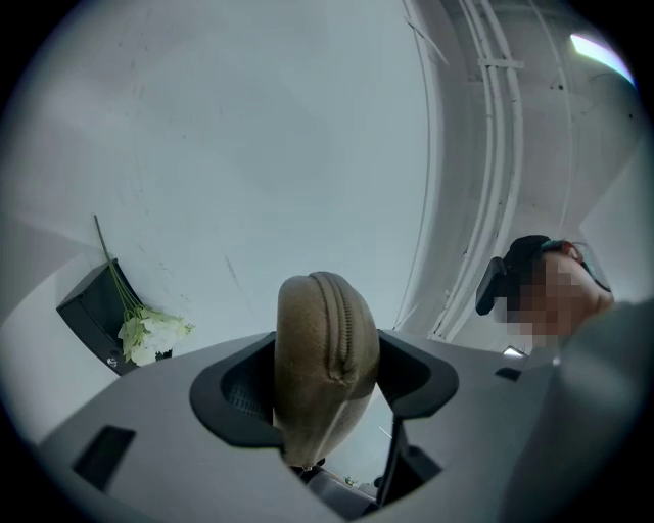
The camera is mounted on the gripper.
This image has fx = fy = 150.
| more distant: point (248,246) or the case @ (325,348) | point (248,246) |
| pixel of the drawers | Drawers not found |
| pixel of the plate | Plate not found |
